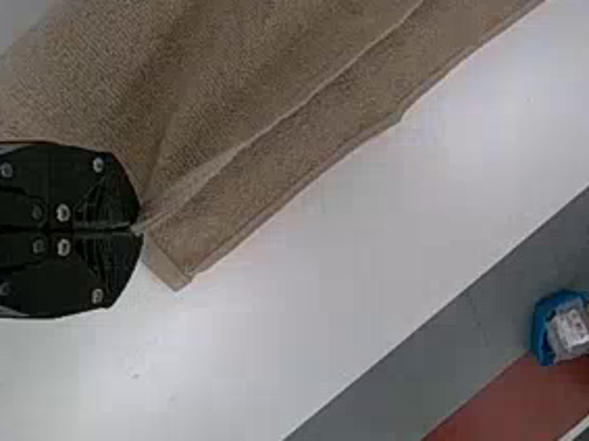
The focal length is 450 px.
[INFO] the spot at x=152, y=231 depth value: 29.8 cm
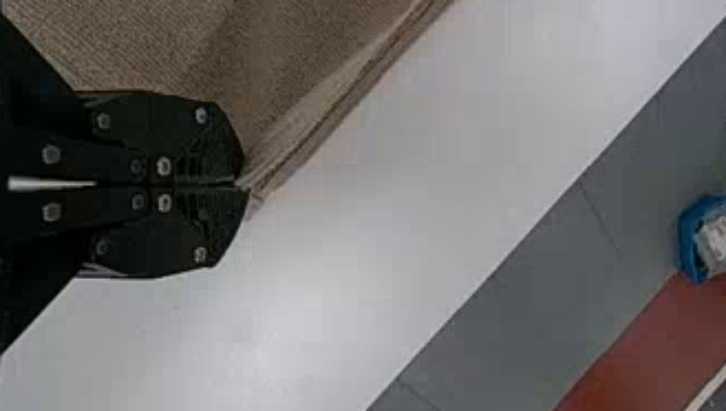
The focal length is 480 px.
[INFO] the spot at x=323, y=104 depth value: 24.7 cm
